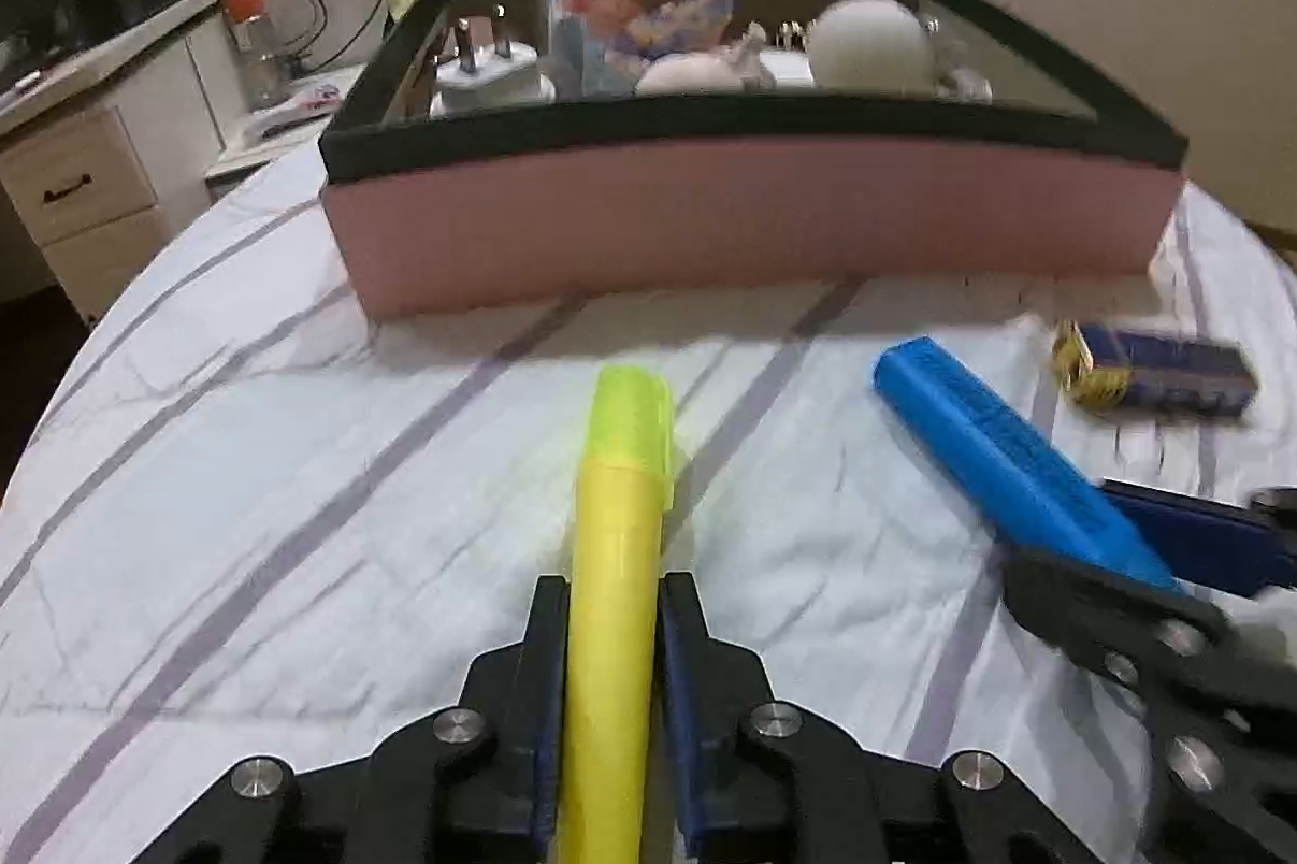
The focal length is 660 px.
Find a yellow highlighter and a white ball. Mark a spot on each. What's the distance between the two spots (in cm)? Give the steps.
Yellow highlighter: at (624, 481), depth ≈ 11.6 cm
White ball: at (869, 41), depth ≈ 16.5 cm
Offset across the image ≈ 14.8 cm
Depth offset = 16.5 - 11.6 = 4.9 cm
Total distance = √(offset across the image² + depth offset²) = √(14.8² + 4.9²) = 15.6 cm
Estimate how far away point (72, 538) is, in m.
0.13
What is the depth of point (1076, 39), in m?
1.09
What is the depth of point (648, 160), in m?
0.15
